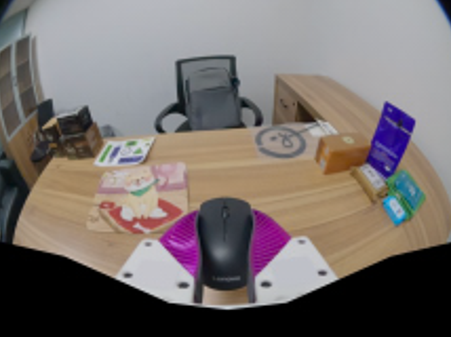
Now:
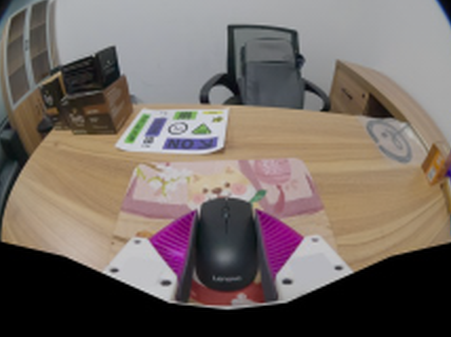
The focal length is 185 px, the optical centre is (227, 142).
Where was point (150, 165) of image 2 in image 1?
[111, 172]
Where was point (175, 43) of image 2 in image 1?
[140, 77]
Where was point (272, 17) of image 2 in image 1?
[219, 44]
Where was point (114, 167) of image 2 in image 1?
[93, 175]
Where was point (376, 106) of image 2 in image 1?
[306, 111]
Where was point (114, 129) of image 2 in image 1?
[92, 155]
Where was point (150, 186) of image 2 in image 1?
[109, 181]
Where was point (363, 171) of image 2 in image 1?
[230, 166]
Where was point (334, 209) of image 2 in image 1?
[195, 188]
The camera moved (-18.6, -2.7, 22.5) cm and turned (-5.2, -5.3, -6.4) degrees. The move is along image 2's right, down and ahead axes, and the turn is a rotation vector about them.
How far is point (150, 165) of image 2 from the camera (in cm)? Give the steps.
In image 1: (111, 172)
Lens distortion: too large to triangulate
Depth ≈ 26.6 cm
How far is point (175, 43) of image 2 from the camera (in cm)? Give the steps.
In image 1: (140, 77)
Lens distortion: too large to triangulate
Depth ≈ 131.1 cm
